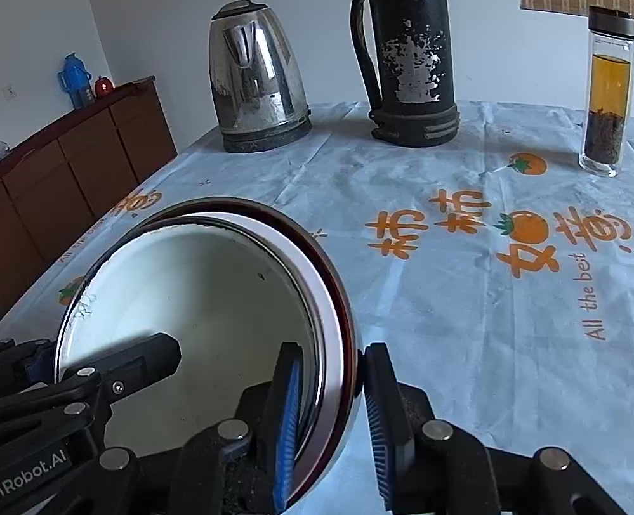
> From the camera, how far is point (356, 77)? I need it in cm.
178.5 centimetres
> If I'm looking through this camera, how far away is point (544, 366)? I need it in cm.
23.2 centimetres
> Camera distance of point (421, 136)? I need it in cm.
52.0 centimetres
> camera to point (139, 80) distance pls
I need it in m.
2.174 metres
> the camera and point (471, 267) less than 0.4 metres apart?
yes
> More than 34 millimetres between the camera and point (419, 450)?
yes
